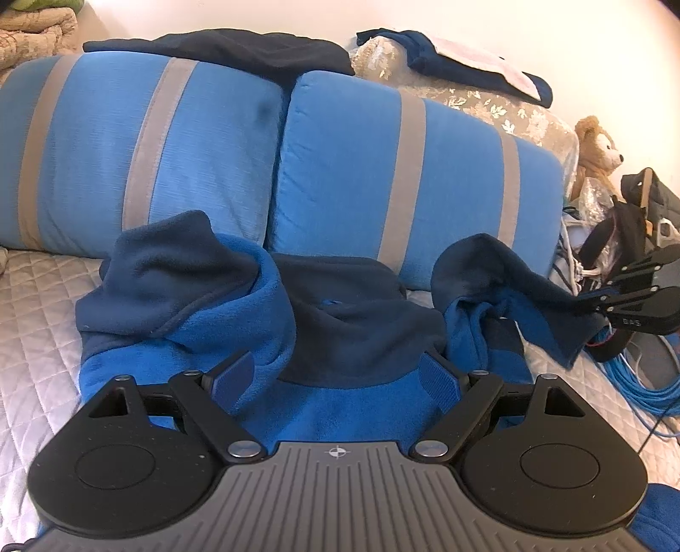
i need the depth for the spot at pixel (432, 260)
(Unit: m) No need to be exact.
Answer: Somewhere near 0.47 meters.
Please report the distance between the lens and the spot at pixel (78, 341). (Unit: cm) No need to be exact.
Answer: Its depth is about 24 centimeters.
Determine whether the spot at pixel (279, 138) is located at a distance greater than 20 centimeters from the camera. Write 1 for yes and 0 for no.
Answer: 1
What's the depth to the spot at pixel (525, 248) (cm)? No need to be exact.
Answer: Somewhere near 52 centimeters.
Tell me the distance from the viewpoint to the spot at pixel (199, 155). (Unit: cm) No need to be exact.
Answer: Roughly 34 centimeters from the viewpoint.
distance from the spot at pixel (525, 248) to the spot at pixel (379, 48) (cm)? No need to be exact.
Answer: My estimate is 46 centimeters.
